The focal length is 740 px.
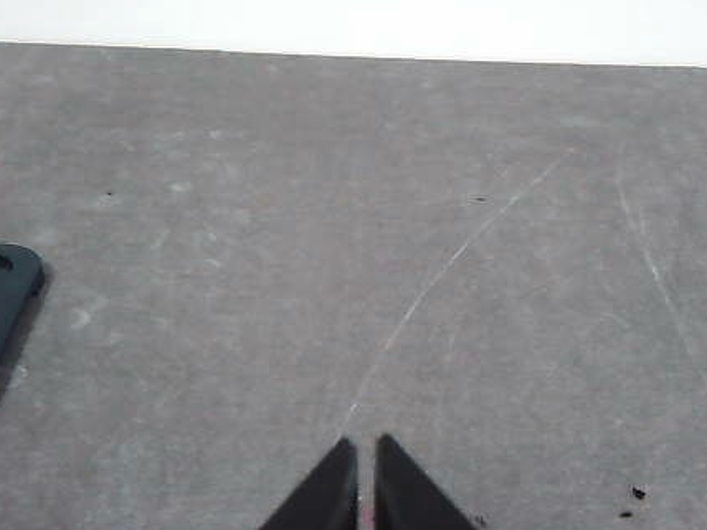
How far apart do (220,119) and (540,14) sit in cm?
33.5

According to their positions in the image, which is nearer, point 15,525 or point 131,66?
point 15,525

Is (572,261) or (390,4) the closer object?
(572,261)

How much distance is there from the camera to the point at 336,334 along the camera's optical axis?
13.51 inches

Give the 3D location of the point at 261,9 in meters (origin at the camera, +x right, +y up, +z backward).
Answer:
(-0.082, 0.230, -0.678)

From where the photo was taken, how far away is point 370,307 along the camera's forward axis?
0.363 m

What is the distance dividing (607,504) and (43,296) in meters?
0.263

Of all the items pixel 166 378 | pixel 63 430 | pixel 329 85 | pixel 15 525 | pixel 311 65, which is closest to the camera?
pixel 15 525

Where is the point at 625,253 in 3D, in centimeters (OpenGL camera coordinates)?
(15.5, 0.7, -42.5)

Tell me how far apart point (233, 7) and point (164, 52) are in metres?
0.074

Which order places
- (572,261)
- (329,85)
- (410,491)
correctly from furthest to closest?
1. (329,85)
2. (572,261)
3. (410,491)

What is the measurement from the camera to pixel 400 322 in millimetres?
354

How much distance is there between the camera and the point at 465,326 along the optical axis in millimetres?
355

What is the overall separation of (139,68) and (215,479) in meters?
0.463

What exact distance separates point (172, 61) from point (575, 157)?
354 millimetres

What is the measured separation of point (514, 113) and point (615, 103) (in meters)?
0.103

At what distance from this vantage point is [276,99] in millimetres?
598

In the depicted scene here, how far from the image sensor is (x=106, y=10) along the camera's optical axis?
667 millimetres

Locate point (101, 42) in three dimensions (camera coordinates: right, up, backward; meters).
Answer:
(-0.227, 0.201, -0.681)

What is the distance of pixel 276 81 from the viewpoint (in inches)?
24.92

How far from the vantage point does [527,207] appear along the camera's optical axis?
46.6cm

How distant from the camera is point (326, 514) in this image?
9.4cm

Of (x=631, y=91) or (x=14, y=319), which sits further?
(x=631, y=91)
